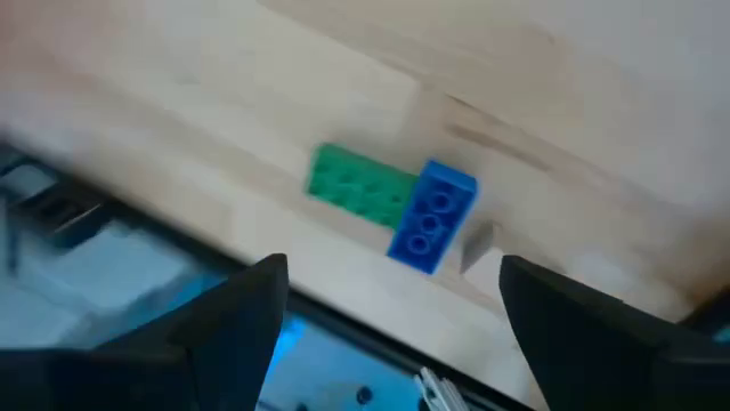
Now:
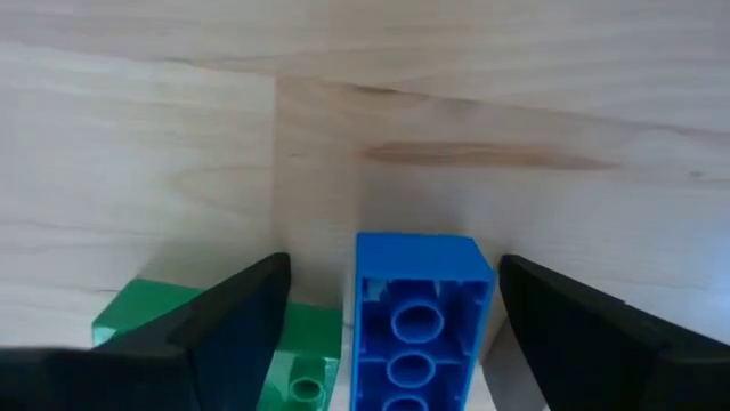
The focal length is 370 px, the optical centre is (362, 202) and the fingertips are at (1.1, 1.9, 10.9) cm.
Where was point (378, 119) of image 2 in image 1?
[456, 113]
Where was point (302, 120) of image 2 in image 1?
[425, 103]
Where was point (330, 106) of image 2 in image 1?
[438, 101]
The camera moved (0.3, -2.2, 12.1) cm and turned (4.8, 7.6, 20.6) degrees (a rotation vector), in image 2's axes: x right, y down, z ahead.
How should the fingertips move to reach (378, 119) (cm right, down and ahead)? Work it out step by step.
In image 1: (456, 113)
Lens distortion: small
Without the rotation = (456, 113) rotated by (-4.8, -7.6, -20.6) degrees = (375, 128)
Parallax in y = 128 - 119 = 9 px, too small to triangulate
Depth by eye ≈ 9.1 cm
Right of the camera = (x - centre x) × depth / focal length = (378 - 362) × 9.1 / 370 = 0.4 cm
Down from the camera = (y - centre y) × depth / focal length = (119 - 202) × 9.1 / 370 = -2.0 cm
Offset = (right, down, depth) - fingertips = (0.4, -2.0, 9.1) - (1.1, 1.9, 10.9) = (-0.7, -3.9, -1.8) cm
Between the fingers? no
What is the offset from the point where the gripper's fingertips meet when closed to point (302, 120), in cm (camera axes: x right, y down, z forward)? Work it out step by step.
In image 1: (425, 103)
Lens distortion: small
Without the rotation = (425, 103) rotated by (-4.8, -7.6, -20.6) degrees = (343, 129)
Parallax in x = 343 - 302 = 41 px
Pixels from centre = 343 - 362 = -19 px
Depth = (focal length × move right - pixels from centre × move ahead) / parallax = (370 × 0.3 - (-19) × 12.1) / 41 = (111 - (-229.9)) / 41 = 340.9 / 41 = 8.3 cm
Right of the camera = (x - centre x) × depth / focal length = (302 - 362) × 8.3 / 370 = -1.3 cm
Down from the camera = (y - centre y) × depth / focal length = (120 - 202) × 8.3 / 370 = -1.8 cm
Offset = (right, down, depth) - fingertips = (-1.3, -1.8, 8.3) - (1.1, 1.9, 10.9) = (-2.4, -3.7, -2.6) cm
Between the fingers? no
